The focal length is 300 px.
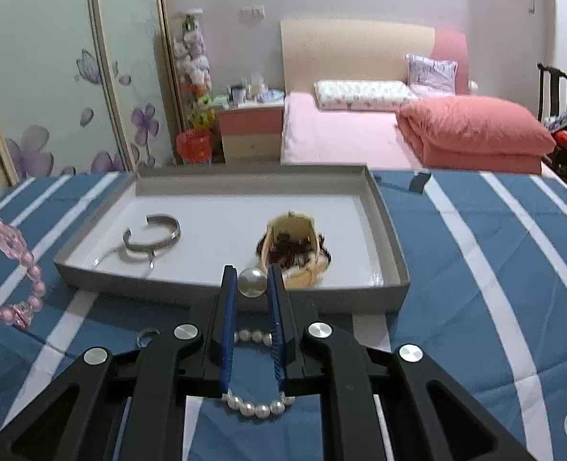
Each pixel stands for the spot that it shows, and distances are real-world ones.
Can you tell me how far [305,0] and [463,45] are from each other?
1286 millimetres

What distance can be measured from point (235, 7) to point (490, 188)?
2139 millimetres

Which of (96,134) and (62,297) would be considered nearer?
(62,297)

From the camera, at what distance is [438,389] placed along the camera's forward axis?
6.1cm

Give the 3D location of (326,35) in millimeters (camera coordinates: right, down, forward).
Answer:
(346, -1363, 1765)

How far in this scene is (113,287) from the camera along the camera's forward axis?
23.6cm

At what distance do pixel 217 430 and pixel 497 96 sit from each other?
2.915m

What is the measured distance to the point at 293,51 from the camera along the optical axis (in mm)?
1843

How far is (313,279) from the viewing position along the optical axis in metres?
0.251

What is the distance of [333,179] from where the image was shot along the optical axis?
0.381 metres

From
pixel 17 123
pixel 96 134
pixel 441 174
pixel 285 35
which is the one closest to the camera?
pixel 441 174

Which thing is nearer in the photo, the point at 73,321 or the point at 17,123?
the point at 73,321

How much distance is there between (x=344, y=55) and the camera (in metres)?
1.834

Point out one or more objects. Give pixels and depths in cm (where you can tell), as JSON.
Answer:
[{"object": "pearl bracelet", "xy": [253, 409]}, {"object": "tray", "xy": [390, 224], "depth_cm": 26.9}, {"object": "pink bracelet", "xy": [13, 268]}]

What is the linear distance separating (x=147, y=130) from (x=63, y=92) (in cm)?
78.6

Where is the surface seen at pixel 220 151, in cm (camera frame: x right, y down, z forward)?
(-48.1, -60.0, 218.4)

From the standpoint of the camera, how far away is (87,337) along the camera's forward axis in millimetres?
207

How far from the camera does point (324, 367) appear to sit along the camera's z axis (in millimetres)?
73
